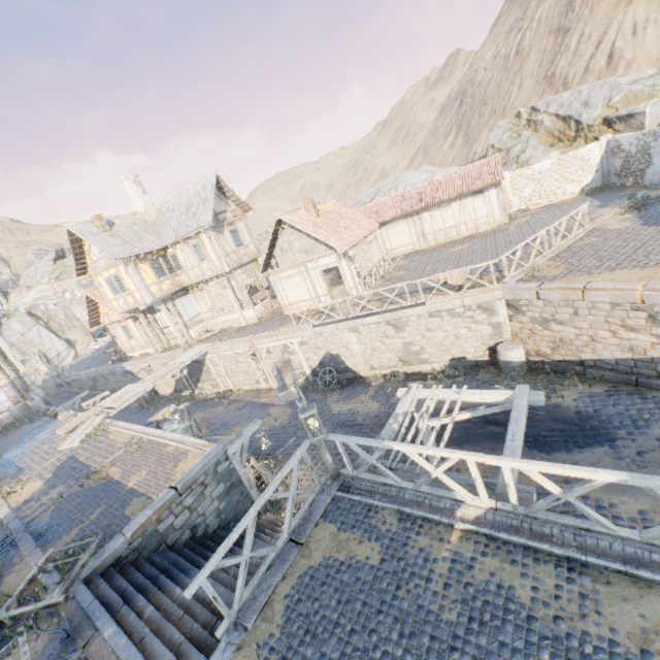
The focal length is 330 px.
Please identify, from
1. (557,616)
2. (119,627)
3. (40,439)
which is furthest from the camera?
(40,439)

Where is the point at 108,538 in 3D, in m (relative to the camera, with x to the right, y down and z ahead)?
(-5.37, 5.07, 8.02)

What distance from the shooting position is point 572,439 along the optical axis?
9680 millimetres

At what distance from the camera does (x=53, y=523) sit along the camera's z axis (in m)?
9.52

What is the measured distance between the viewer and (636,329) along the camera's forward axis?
9953 mm

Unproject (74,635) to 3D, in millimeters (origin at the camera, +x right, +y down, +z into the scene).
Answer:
(-4571, 5476, 5910)

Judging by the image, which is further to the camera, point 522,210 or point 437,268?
point 522,210

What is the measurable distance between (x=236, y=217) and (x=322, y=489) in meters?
21.3

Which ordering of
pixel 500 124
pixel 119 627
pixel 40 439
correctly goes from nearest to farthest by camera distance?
pixel 119 627, pixel 40 439, pixel 500 124

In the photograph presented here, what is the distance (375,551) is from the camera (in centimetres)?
534

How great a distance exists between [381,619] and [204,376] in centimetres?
2069

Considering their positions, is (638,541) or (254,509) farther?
(254,509)

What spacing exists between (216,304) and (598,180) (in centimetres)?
2821

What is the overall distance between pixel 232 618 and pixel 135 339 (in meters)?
27.0

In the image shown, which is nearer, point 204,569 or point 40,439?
point 204,569

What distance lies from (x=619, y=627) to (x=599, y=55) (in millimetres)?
56577

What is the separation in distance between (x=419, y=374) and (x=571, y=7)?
6246cm

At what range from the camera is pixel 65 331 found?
2056 inches

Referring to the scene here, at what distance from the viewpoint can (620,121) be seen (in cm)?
2155

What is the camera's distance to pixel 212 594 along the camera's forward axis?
479 cm

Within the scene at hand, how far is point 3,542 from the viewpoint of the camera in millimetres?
9453

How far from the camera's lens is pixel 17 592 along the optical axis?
7.16m

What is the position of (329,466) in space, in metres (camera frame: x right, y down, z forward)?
(-0.01, 2.87, 6.92)
